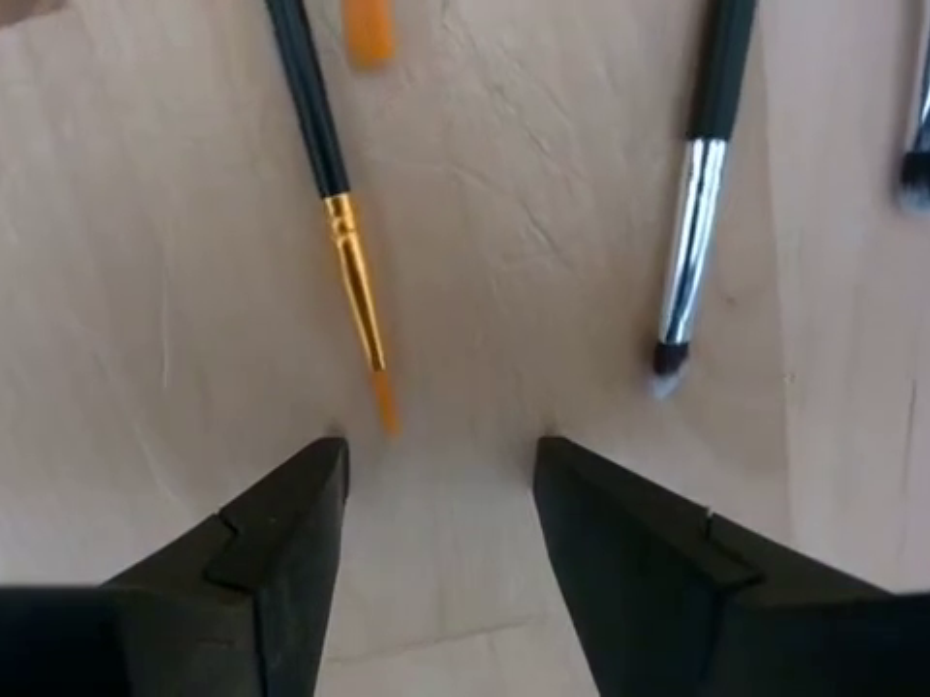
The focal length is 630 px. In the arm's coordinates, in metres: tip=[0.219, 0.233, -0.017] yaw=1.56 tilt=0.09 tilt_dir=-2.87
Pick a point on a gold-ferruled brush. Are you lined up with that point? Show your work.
Gold-ferruled brush: at (355, 291)
Going straight down, the gripper lands at: (435, 460)
Gap right in the picture: about -0.013 m
Gap up in the picture: about 0.031 m
Picture right, in the arm's axes = (cos(yaw), sin(yaw)) = (cos(1.56), sin(1.56)) = (0.011, 1.000)
Picture up, in the arm's axes = (-sin(yaw), cos(yaw)) = (-1.000, 0.011)
Move = gap right * picture right + gap up * picture up = -0.013 * (0.011, 1.000) + 0.031 * (-1.000, 0.011) = (-0.031, -0.013) m
New position = tip + move = (0.219, 0.233) + (-0.031, -0.013) = (0.188, 0.220) m
Length of the move = sqrt((-0.031)^2 + (-0.013)^2) = 0.034 m
Lined up (within 0.02 m)? 0.034 >= 0.02, so no
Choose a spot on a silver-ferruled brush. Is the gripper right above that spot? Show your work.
Silver-ferruled brush: at (686, 215)
Going straight down, the gripper lands at: (435, 460)
Gap right in the picture: about 0.034 m
Gap up in the picture: about 0.042 m
Picture right, in the arm's axes = (cos(yaw), sin(yaw)) = (cos(1.56), sin(1.56)) = (0.011, 1.000)
Picture up, in the arm's axes = (-sin(yaw), cos(yaw)) = (-1.000, 0.011)
Move = gap right * picture right + gap up * picture up = 0.034 * (0.011, 1.000) + 0.042 * (-1.000, 0.011) = (-0.042, 0.034) m
New position = tip + move = (0.219, 0.233) + (-0.042, 0.034) = (0.177, 0.267) m
Length of the move = sqrt((-0.042)^2 + 0.034^2) = 0.054 m
Lined up (within 0.02 m)? 0.054 >= 0.02, so no
